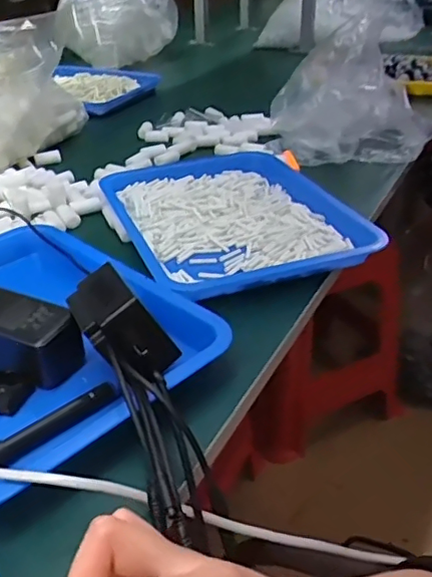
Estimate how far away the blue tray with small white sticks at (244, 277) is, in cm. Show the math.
Edges: (99, 181), (386, 243)
Physical size ≈ 36.0 cm
Apparent size = √((386 − 99)² + (243 − 181)²) = 294 px
Focal length ≈ 590 px
Distance = focal length × physical size / apparent size = 590 × 36.0 / 294 = 72.2 cm
